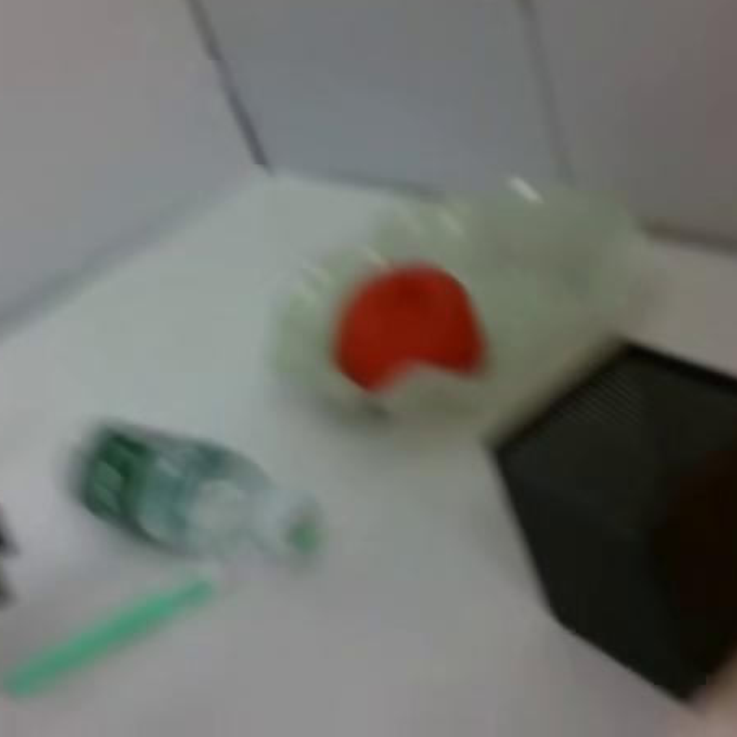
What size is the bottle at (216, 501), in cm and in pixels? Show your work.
Actual size ≈ 14.0 cm
Edges: (83, 468), (322, 528)
Size in pixels = √((322 - 83)² + (528 - 468)²) = 246 px
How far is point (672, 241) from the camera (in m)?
0.608
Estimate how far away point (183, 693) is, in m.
0.463
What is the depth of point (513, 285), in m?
0.622
